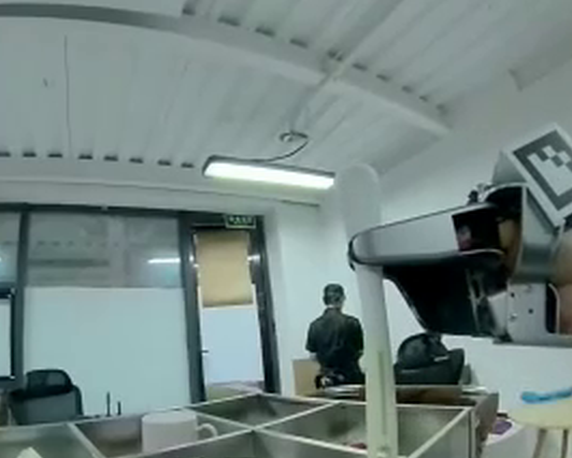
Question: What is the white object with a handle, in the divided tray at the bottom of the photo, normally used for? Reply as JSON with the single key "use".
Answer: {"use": "holding drinks"}

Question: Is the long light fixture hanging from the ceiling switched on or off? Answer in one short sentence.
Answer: The light is switched on.

Question: From where the camera stands, is the point at 355,20 or the stick at 379,377 closer?
Answer: the stick at 379,377

Question: How much further away from here is the point at 461,166 than the point at 63,390? [m]
Answer: 1.39 m

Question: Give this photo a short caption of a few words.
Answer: Robot's view of an office room

Question: Which is farther out, the point at 467,284 or the point at 13,95?
Answer: the point at 13,95

